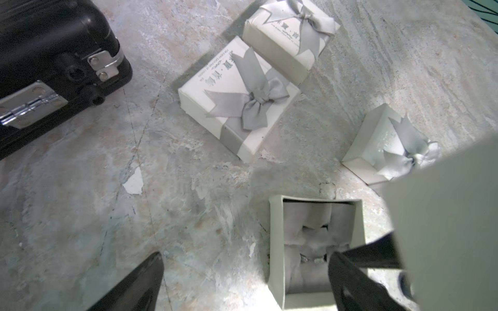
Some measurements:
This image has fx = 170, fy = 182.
How far must the jaws travel forward to reach the level of the lift-off lid box at pixel (276, 242)?
3.4 cm
For alignment with the lift-off lid box at pixel (276, 242), is a left correction of the hand required?
no
